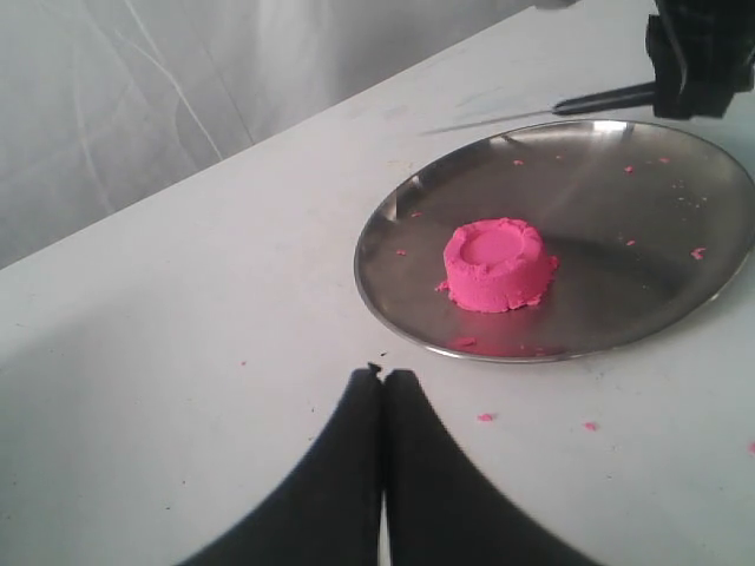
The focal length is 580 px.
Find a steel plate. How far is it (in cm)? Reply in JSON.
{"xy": [615, 199], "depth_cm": 40.7}
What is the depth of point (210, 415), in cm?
36.9
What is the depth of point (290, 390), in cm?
36.2
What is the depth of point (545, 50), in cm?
68.1
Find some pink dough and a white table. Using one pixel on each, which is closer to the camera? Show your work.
Pink dough: pixel (499, 262), depth ≈ 35.0 cm
White table: pixel (533, 429), depth ≈ 28.3 cm
Depths: 28.3 < 35.0
Closer: white table
